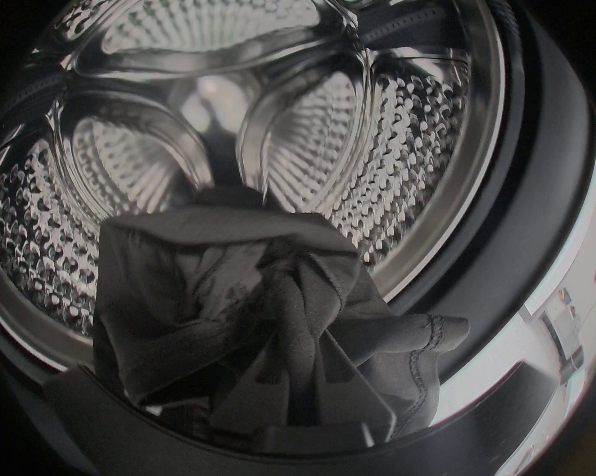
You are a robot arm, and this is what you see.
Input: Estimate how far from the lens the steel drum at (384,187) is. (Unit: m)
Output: 0.239
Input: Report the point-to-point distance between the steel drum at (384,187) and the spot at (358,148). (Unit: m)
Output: 0.101
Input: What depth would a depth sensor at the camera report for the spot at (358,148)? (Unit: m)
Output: 0.277
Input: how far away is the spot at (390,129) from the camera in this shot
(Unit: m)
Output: 0.209
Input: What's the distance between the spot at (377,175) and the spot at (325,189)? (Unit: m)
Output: 0.108
